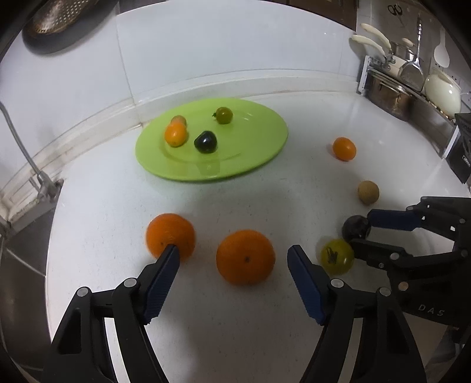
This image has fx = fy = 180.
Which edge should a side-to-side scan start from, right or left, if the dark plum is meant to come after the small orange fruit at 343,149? right
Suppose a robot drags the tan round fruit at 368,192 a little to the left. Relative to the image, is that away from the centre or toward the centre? toward the centre
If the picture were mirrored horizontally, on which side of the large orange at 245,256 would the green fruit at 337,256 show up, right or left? left
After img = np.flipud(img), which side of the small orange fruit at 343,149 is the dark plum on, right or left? left
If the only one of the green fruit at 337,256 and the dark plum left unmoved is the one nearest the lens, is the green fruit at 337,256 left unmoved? yes
